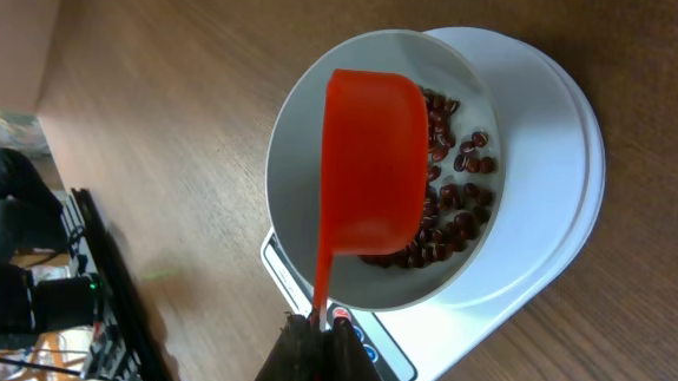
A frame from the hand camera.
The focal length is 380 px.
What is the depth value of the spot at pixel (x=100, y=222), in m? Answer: 0.551 m
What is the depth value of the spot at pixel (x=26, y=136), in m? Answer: 2.179 m
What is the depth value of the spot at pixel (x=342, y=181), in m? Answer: 0.099 m
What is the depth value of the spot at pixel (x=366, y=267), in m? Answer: 0.200 m
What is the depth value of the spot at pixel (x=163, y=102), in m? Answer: 0.451 m
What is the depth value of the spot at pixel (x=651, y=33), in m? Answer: 0.177 m
